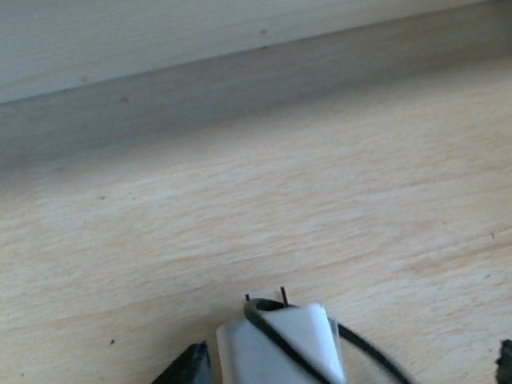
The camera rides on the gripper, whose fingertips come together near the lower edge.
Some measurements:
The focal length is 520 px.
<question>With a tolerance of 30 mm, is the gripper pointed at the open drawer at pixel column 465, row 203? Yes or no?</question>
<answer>No</answer>
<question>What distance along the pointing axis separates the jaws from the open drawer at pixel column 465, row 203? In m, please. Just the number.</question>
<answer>0.140</answer>
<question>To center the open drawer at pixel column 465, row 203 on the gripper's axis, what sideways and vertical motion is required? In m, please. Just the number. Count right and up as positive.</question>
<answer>(0.068, -0.024)</answer>
